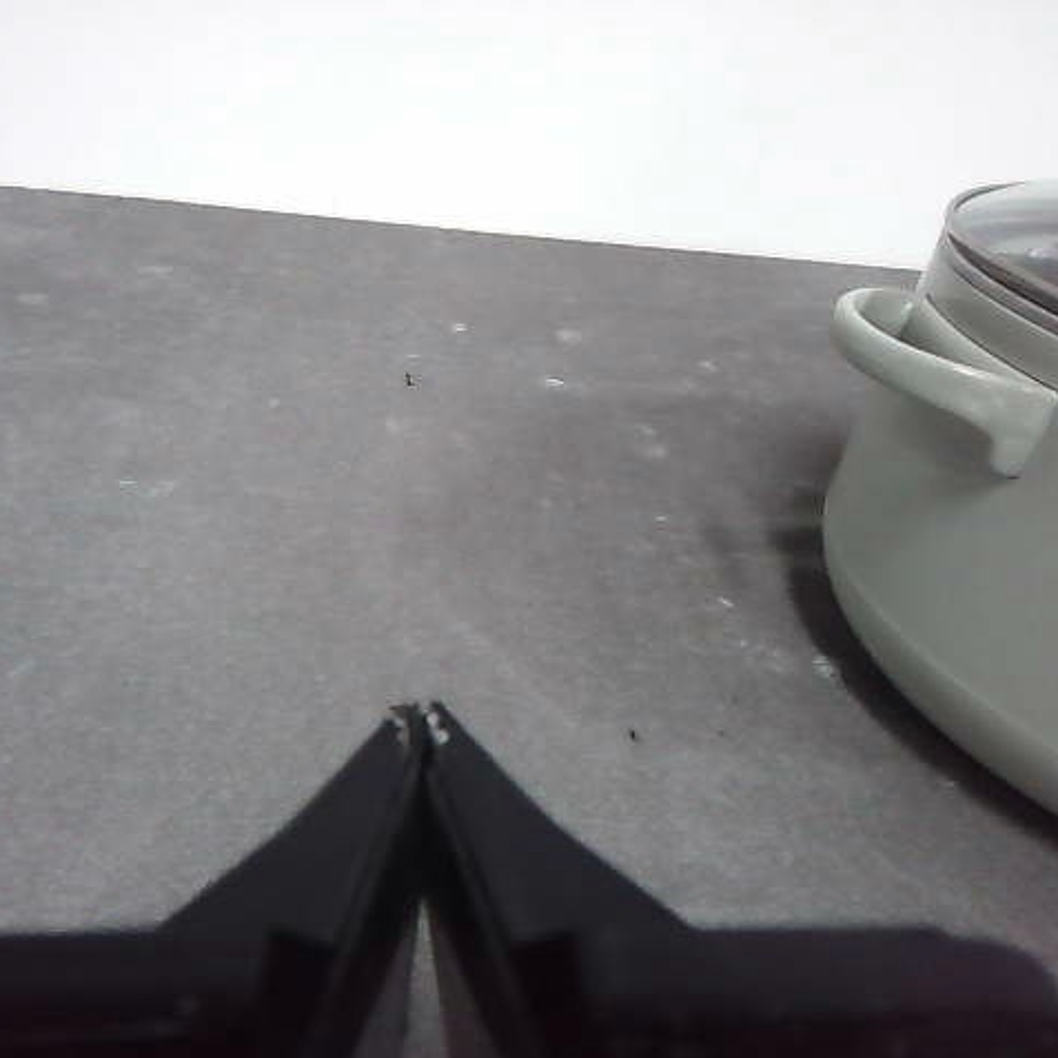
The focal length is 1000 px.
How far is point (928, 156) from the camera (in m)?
0.738
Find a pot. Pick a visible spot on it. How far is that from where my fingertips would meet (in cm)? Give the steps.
Where the fingertips would meet: at (419, 736), depth ≈ 13.3 cm
Pot: at (968, 515), depth ≈ 27.6 cm
Forward = object depth - fingertip depth = 27.6 - 13.3 = 14.3 cm
Right of the fingertips ≈ 15.0 cm
Down from the fingertips ≈ -3.2 cm
Total distance = sqrt(forward^2 + right^2 + down^2) = sqrt(14.3^2 + 15.0^2 + (-3.2)^2) = 21.0 cm
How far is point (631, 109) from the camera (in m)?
0.713
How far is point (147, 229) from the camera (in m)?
0.683
